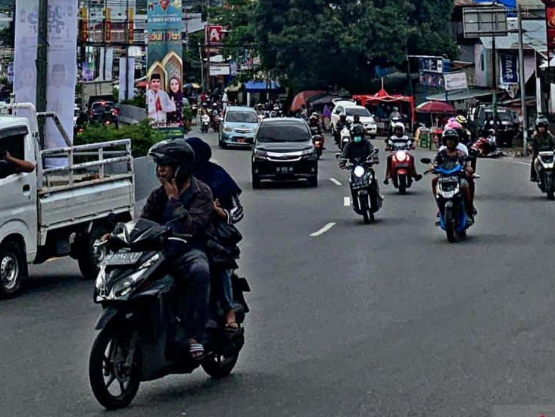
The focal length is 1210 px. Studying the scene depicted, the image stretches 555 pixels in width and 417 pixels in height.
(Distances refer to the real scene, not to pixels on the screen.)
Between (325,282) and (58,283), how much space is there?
323cm

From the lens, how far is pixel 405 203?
83.2 ft

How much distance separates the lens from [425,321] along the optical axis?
36.2 ft

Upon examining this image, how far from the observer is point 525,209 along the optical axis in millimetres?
23446

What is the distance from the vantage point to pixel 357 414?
7.35 m

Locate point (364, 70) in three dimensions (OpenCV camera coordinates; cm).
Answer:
(547, -868, 7605)

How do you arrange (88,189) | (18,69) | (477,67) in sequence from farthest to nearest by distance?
1. (477,67)
2. (18,69)
3. (88,189)

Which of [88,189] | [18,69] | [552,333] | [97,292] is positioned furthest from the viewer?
[18,69]

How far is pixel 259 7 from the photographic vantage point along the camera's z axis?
74.8m

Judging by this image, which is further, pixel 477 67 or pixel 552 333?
pixel 477 67

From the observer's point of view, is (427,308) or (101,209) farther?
(101,209)

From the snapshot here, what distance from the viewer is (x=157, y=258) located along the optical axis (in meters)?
7.41

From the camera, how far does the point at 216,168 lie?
9.08 metres

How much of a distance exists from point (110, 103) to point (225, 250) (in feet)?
200

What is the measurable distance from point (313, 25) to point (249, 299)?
60731 mm

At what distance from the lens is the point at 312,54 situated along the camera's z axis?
240 feet

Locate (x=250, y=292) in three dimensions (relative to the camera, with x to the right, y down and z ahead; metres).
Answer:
(-0.29, 0.92, 13.33)

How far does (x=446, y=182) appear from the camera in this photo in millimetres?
17986

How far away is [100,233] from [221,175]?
21.0 ft

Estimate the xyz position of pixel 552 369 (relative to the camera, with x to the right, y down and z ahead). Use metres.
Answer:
(1.94, 1.14, 8.67)

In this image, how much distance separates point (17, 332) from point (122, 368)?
11.5ft

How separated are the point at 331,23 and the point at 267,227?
51477 mm

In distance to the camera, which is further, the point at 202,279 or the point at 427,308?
the point at 427,308
